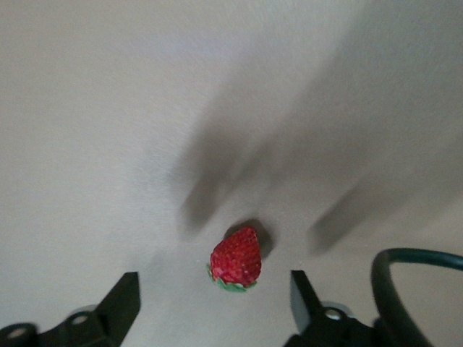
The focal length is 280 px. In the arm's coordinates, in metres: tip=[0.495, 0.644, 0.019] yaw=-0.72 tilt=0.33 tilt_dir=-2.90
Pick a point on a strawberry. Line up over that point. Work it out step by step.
Strawberry: at (234, 269)
Where the gripper would land: (214, 276)
Offset right in the image ≈ 0.011 m
Offset up in the image ≈ 0.010 m
Image right, in the arm's axes = (cos(yaw), sin(yaw)) = (cos(-0.72), sin(-0.72)) = (0.752, -0.659)
Image up, in the arm's axes = (-sin(yaw), cos(yaw)) = (0.659, 0.752)
Move = offset right × image right + offset up × image up = 0.011 × (0.752, -0.659) + 0.010 × (0.659, 0.752) = (0.015, 0.000) m
Target = tip + move = (0.495, 0.644) + (0.015, 0.000) = (0.510, 0.644) m
Distance to move = √(0.015² + 0.000²) = 0.015 m
Lined up before the move (within 0.02 m)? 0.015 < 0.02, so yes
